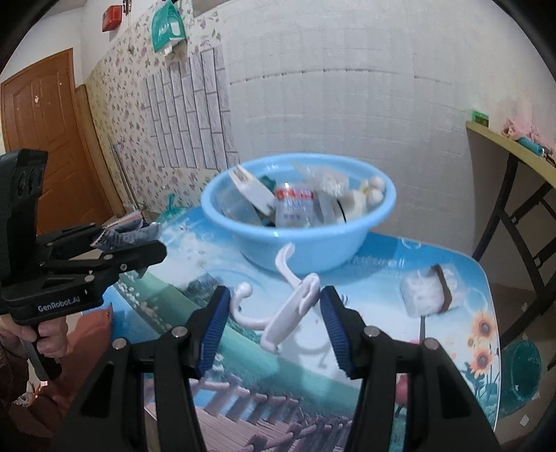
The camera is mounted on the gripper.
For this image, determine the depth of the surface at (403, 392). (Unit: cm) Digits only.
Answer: 12.4
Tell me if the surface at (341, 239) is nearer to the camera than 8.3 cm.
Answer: No
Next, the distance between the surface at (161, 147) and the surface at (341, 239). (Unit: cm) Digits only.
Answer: 125.1
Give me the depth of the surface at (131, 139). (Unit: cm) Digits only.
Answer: 114.0
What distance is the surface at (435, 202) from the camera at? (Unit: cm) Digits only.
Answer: 62.0
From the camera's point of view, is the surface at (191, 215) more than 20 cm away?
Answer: Yes
